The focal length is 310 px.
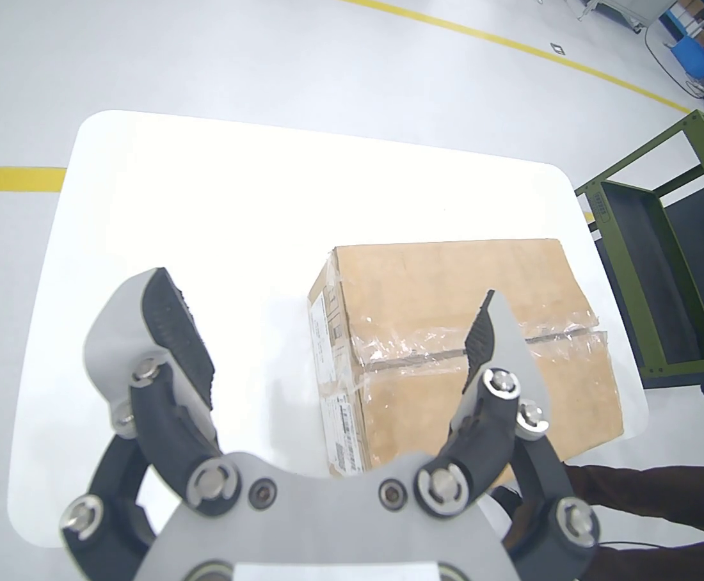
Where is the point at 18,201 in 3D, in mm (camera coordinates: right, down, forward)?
(-1118, -295, 871)

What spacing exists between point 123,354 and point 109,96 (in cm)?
159.1

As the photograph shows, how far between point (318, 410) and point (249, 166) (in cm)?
39.3

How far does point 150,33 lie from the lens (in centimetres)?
123.9

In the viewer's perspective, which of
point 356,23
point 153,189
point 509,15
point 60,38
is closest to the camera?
point 153,189

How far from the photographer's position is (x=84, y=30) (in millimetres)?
1139

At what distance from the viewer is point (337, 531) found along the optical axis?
2.07 inches

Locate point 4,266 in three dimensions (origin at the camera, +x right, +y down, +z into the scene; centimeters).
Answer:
(-107.7, -7.1, 80.8)

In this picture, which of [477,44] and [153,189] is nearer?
[153,189]

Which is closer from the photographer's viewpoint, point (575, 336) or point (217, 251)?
point (575, 336)

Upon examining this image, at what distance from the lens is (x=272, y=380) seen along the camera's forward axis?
0.40 metres

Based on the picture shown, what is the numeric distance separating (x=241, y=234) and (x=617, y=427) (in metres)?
0.53

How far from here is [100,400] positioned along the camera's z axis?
33.1 cm

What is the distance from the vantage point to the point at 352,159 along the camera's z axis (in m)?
0.56

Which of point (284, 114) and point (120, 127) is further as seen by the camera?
point (284, 114)

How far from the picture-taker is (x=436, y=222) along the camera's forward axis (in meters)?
0.57

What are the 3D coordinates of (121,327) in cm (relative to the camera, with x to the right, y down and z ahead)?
(-6.0, 1.0, 7.4)

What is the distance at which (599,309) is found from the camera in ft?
2.08

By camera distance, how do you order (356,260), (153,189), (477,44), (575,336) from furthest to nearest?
(477,44) > (153,189) > (575,336) > (356,260)

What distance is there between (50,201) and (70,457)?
1049mm

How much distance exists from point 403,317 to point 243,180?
34.9cm

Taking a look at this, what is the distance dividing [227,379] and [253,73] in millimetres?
1520

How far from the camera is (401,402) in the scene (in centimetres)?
27.7
